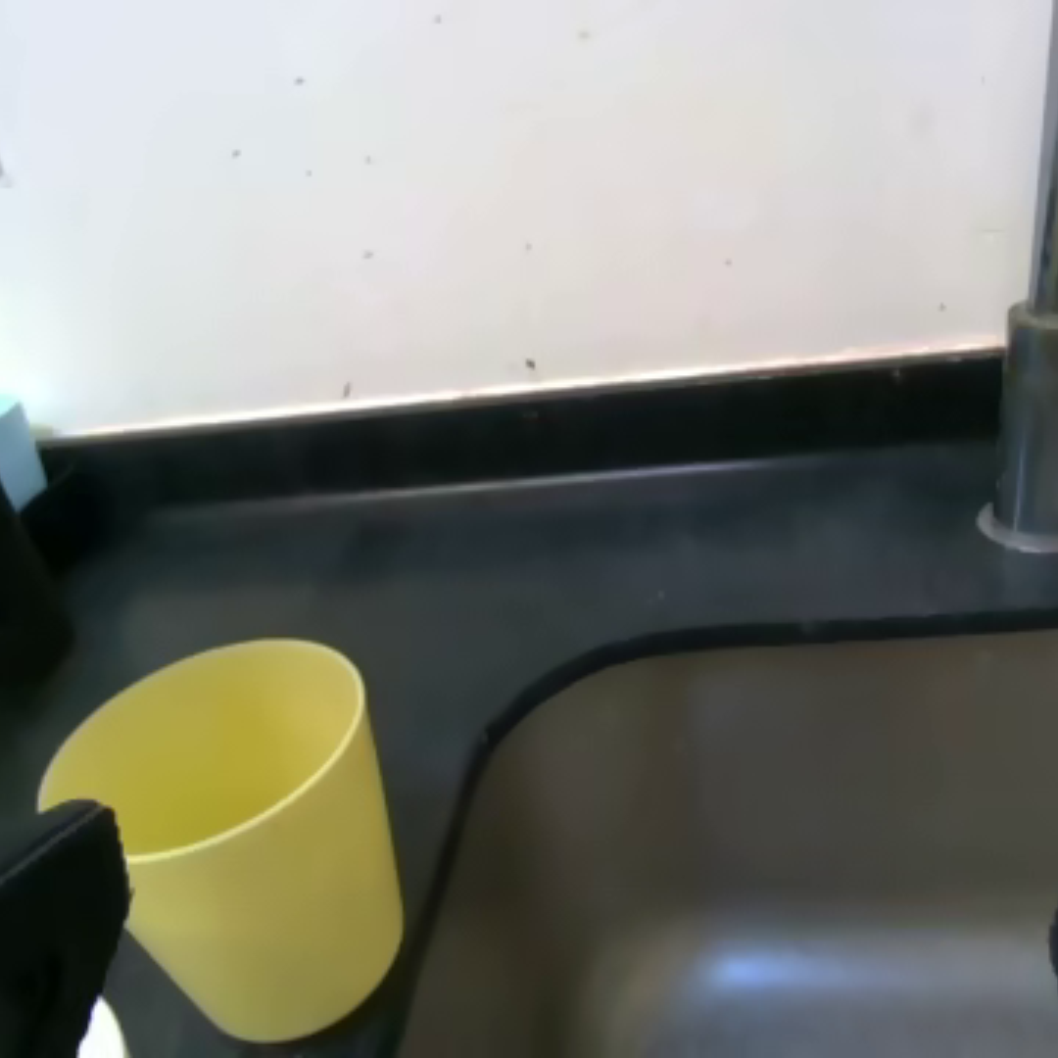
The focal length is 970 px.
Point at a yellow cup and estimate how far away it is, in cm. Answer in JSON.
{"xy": [224, 753], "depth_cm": 26.9}
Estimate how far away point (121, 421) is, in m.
0.532
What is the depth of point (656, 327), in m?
0.479
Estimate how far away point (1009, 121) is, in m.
0.422
